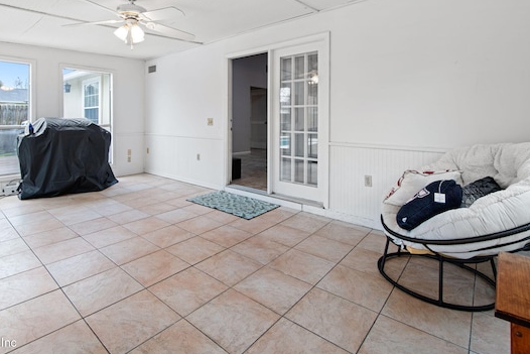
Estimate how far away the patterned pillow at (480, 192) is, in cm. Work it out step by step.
Edges: (460, 206), (500, 185)
Physical size ≈ 33.1 cm
Size in pixels = √((500 − 460)² + (206 − 185)²) = 45 px
Focal length ≈ 300 px
Depth = focal length × physical size ÷ size in pixels = 300 × 33.1 ÷ 45 = 220.7 cm
